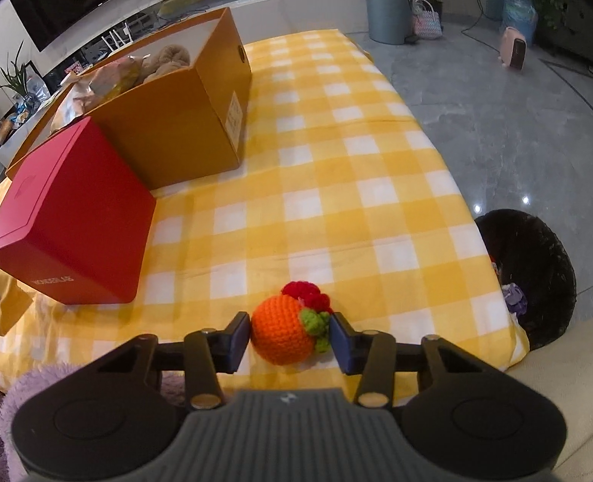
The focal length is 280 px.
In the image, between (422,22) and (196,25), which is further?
(422,22)

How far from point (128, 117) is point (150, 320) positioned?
16.8cm

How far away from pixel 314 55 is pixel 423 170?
276 millimetres

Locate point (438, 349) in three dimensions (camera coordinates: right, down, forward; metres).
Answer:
(0.045, 0.034, 0.077)

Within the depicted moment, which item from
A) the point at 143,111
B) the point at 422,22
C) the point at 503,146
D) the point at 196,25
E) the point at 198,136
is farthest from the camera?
the point at 422,22

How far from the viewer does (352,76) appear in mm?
321

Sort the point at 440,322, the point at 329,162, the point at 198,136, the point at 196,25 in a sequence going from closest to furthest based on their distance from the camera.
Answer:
1. the point at 440,322
2. the point at 198,136
3. the point at 329,162
4. the point at 196,25

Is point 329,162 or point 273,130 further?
point 273,130

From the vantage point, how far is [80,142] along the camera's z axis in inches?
6.39

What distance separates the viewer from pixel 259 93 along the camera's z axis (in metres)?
0.33

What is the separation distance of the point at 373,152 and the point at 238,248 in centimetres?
14.5

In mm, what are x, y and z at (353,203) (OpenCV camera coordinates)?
(45, -30, 222)

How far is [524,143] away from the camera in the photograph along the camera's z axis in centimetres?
73.5

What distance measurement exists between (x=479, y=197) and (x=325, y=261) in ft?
2.28

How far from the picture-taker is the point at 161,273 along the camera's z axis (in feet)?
0.73

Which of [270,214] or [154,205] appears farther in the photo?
[154,205]

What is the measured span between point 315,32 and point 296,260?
18.29 inches

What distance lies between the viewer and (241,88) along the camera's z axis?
0.29 m

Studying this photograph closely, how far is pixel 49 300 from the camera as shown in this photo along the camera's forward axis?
0.23 m

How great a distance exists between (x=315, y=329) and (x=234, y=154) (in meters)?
0.18

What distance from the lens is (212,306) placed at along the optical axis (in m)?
0.20

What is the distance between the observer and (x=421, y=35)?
117.6 centimetres

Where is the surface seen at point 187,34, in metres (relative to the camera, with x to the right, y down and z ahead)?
(-0.144, -0.280, 0.290)
